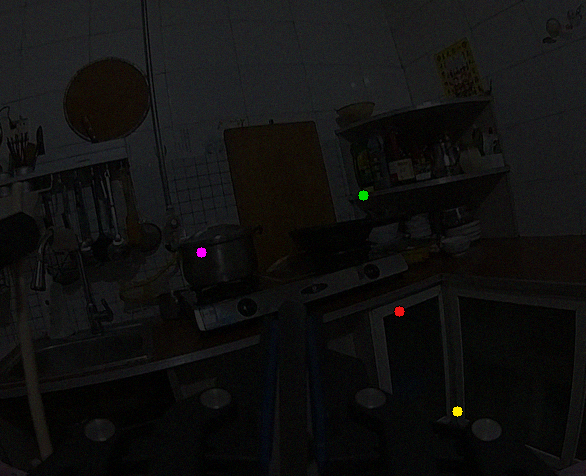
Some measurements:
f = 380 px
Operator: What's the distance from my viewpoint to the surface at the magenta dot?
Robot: The depth at the surface at the magenta dot is 112 centimeters.
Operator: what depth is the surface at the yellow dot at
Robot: Along the camera's viewing axis, the surface at the yellow dot is 122 centimeters out.
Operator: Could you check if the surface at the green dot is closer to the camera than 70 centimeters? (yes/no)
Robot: no
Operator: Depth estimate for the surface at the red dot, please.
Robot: Measured from the camera, the surface at the red dot is 115 centimeters away.
